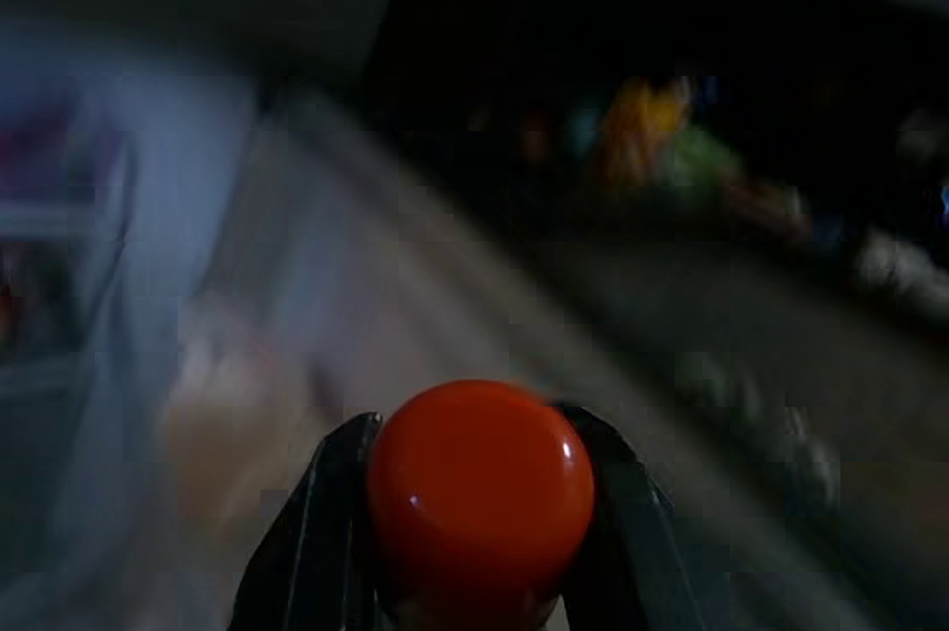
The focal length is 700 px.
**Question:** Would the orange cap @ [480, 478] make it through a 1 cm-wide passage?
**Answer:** No.

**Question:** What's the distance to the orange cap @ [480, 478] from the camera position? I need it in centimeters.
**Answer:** 7.5

